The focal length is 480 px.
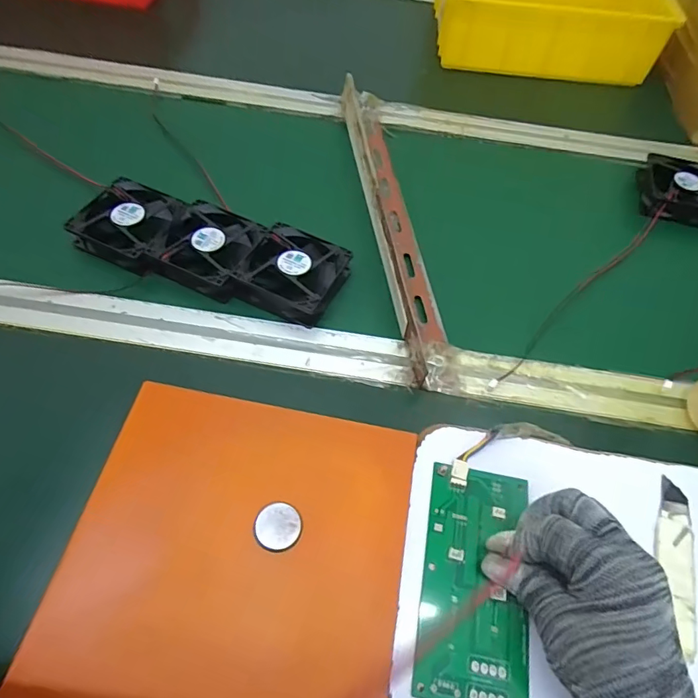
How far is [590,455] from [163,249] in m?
0.380

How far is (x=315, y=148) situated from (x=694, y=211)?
1.485 feet

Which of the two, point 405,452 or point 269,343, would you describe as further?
point 269,343

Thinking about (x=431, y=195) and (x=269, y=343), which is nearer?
(x=269, y=343)

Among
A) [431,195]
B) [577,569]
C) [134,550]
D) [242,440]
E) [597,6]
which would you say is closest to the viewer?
[577,569]

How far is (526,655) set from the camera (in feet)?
0.908

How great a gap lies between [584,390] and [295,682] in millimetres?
296

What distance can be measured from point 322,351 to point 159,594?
20.4cm

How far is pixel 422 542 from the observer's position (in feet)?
1.006

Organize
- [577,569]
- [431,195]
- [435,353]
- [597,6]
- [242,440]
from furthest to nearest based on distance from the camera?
1. [597,6]
2. [431,195]
3. [435,353]
4. [242,440]
5. [577,569]

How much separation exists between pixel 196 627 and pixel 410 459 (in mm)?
172

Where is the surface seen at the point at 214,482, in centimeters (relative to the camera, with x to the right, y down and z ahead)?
(-9.7, 9.6, 34.3)

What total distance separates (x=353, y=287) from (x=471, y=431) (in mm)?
339

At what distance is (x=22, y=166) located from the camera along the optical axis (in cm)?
85.3

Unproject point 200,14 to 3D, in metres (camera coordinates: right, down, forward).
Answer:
(-0.246, -0.556, 0.796)

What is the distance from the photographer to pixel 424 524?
31.2 cm

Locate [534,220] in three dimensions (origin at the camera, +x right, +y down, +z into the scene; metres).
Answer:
(0.210, -0.146, 0.541)

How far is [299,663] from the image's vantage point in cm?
29.1

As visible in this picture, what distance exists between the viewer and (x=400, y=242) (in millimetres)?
460

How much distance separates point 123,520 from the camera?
0.307m

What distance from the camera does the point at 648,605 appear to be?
22.6 centimetres

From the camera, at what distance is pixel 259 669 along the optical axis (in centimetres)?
28.7

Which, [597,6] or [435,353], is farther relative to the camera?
[597,6]
